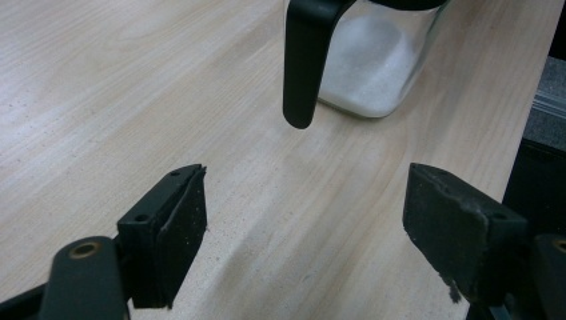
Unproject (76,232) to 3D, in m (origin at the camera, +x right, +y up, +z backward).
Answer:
(-0.094, -0.033, -0.131)

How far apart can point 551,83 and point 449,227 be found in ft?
5.639

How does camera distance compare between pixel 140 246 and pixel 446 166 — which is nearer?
pixel 140 246

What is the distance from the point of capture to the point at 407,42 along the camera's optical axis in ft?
0.678

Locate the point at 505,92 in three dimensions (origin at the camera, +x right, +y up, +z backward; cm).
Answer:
(13.9, 4.2, -18.0)

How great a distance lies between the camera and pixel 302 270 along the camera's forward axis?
0.402 ft

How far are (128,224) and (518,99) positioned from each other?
217 millimetres

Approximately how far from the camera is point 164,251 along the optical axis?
67mm

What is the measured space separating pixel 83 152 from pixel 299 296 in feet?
0.441

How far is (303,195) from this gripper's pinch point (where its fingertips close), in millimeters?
30

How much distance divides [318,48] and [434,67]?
124 mm

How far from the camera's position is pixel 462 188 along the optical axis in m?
0.076

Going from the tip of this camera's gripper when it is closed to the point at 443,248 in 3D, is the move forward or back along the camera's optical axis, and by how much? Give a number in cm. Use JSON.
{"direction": "back", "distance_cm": 3.6}

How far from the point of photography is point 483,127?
0.164m

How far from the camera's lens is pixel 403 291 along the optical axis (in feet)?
0.387

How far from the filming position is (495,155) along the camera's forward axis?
15.4 centimetres

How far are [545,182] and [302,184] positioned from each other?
13.32 inches

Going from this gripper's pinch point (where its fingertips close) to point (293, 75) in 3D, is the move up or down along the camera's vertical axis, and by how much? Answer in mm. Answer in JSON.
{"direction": "up", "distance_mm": 43}

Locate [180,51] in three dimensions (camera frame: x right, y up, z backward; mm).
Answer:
(-71, 76, -201)

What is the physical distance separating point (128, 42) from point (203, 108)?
0.299 feet

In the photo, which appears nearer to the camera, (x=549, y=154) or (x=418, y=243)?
(x=418, y=243)

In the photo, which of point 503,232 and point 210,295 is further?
point 210,295

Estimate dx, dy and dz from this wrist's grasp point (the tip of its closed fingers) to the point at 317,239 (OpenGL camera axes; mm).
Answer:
(6, -28, -16)

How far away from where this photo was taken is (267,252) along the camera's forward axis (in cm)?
12.6

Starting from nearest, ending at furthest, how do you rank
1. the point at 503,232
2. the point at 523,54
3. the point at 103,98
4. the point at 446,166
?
the point at 503,232 < the point at 446,166 < the point at 103,98 < the point at 523,54

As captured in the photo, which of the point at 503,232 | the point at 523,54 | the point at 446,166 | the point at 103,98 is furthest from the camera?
the point at 523,54

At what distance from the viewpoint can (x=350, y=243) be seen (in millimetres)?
129
